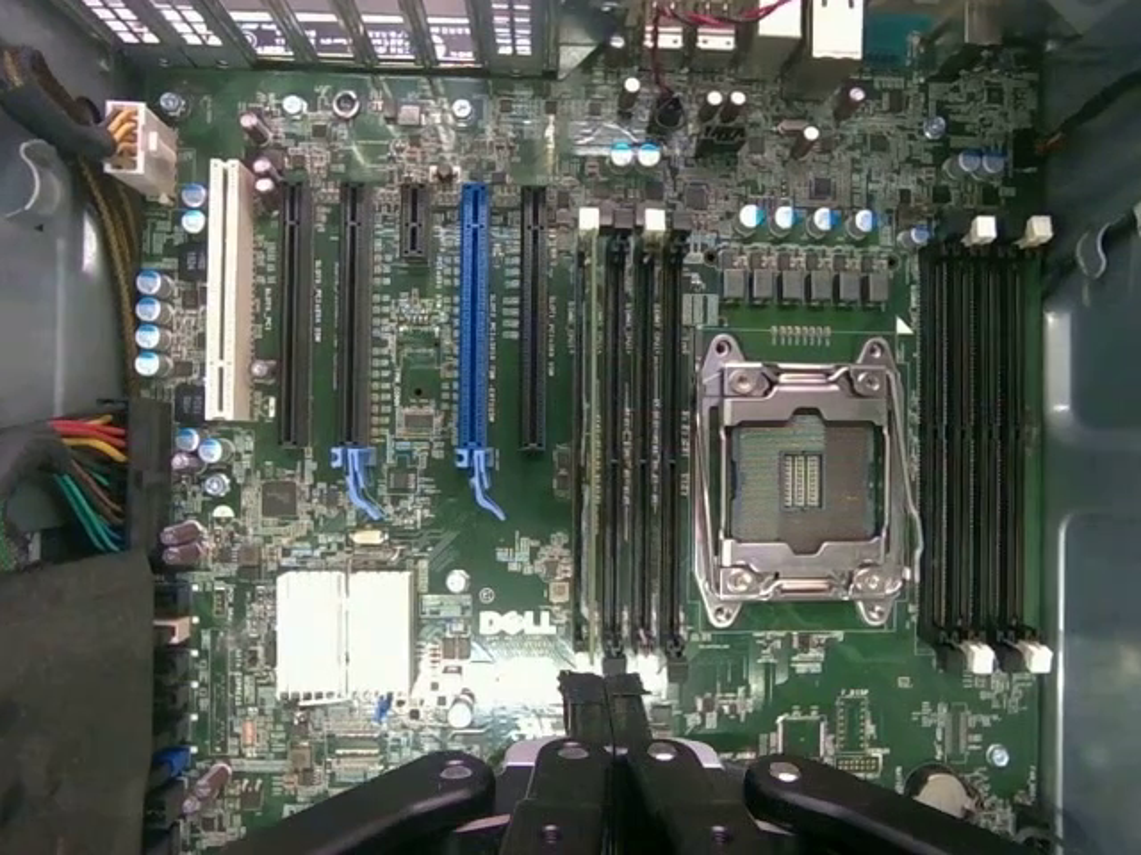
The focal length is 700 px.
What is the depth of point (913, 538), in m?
0.251
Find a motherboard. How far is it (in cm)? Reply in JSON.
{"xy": [548, 378], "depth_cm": 24.9}
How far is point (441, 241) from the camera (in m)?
0.248
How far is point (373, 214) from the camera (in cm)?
24.6
